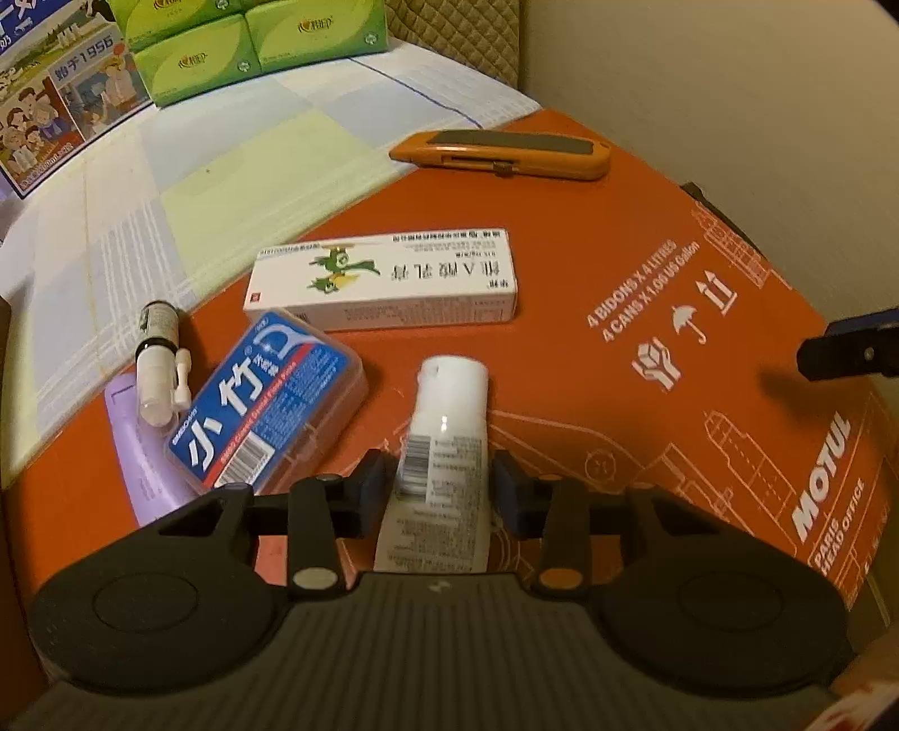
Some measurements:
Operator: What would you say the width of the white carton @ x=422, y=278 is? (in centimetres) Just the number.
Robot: 4.5
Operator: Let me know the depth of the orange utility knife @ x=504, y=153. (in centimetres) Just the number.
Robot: 23.9
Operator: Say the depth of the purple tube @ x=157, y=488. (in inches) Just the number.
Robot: 5.8
